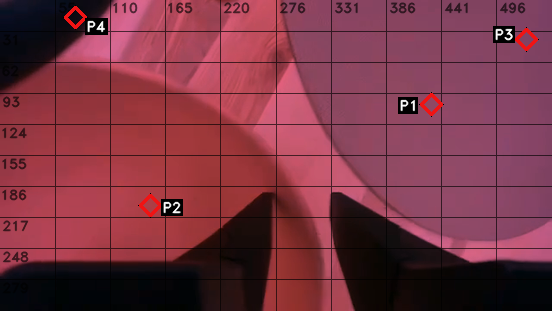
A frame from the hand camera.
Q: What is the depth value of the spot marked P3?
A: 235 millimetres.
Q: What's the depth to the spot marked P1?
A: 205 millimetres.
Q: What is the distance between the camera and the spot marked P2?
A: 142 millimetres.
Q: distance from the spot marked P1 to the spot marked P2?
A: 200 millimetres.
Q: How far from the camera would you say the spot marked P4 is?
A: 129 millimetres.
